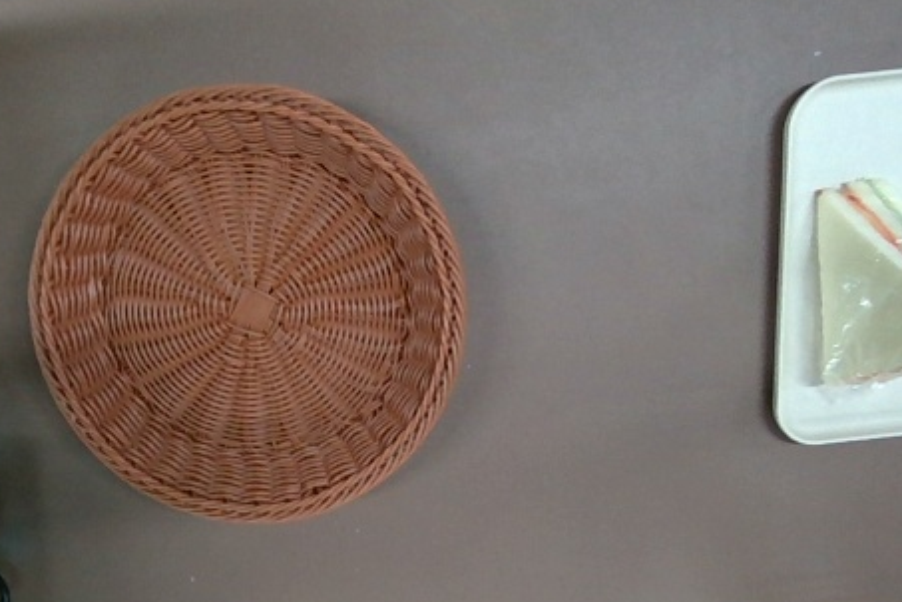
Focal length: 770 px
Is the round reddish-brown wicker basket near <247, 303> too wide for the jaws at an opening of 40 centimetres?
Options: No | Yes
No

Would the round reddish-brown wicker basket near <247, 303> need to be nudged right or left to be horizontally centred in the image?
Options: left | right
right

